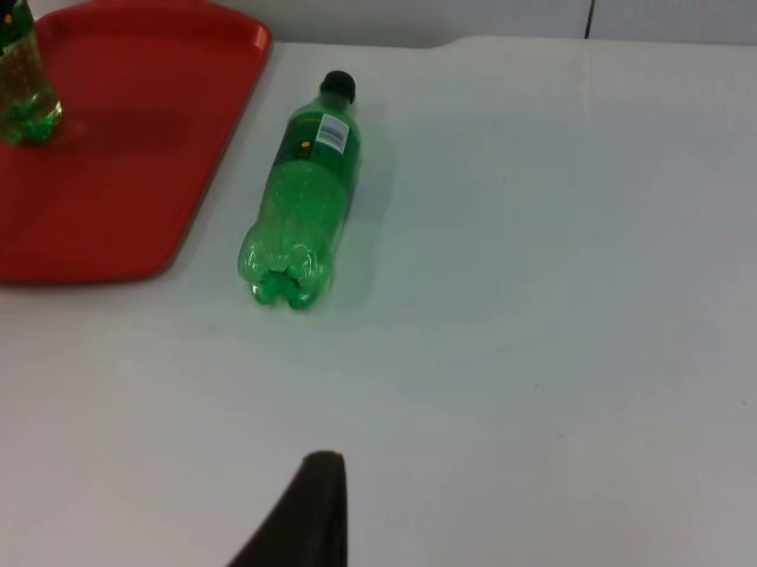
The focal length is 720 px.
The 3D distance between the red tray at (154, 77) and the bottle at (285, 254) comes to 32.6 centimeters.
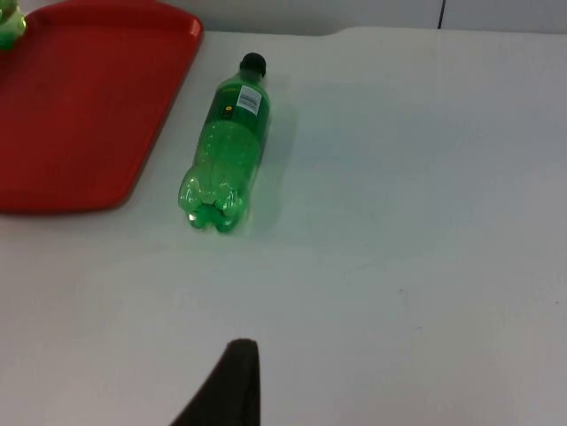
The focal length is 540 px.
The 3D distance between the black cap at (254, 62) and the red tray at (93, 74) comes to 21.0 centimeters.
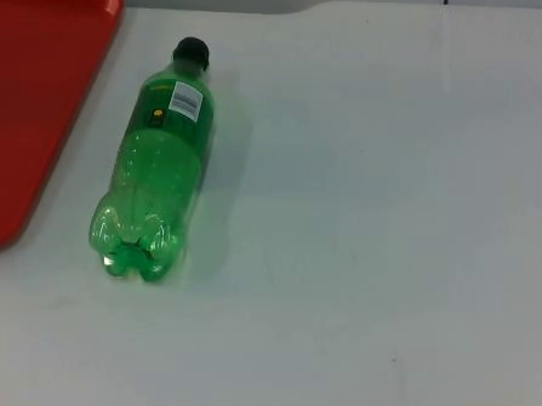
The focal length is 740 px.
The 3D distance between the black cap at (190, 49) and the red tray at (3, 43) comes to 19.9 centimeters.
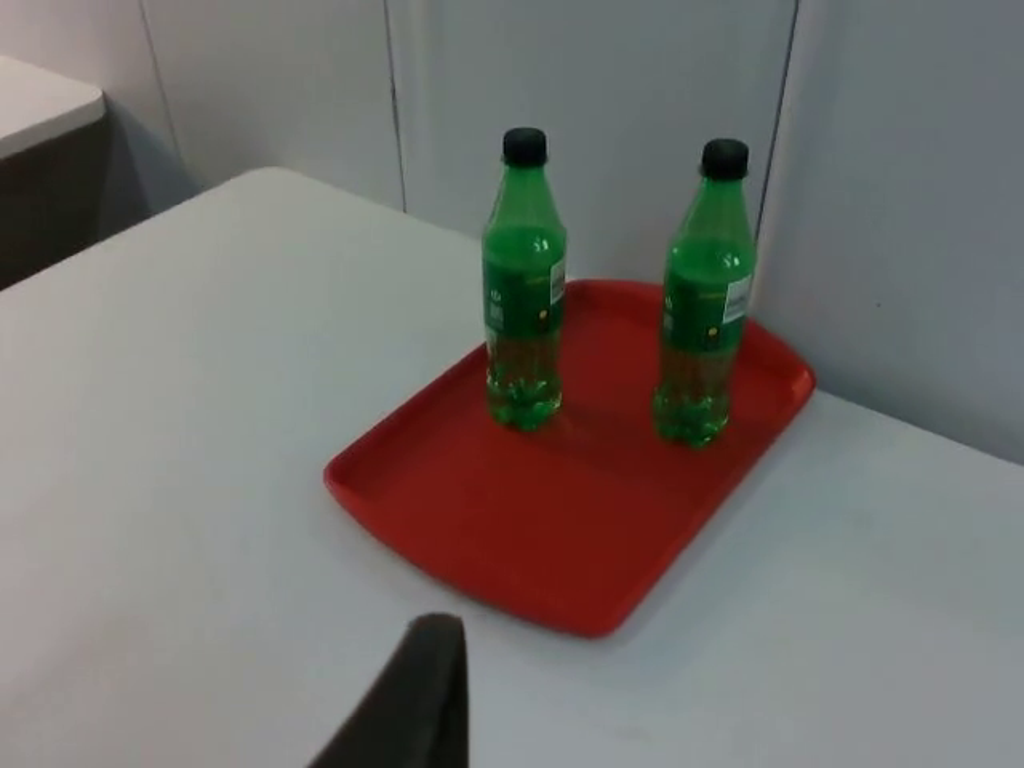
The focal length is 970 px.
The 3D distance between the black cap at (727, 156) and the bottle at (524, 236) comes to 14.4 centimeters.
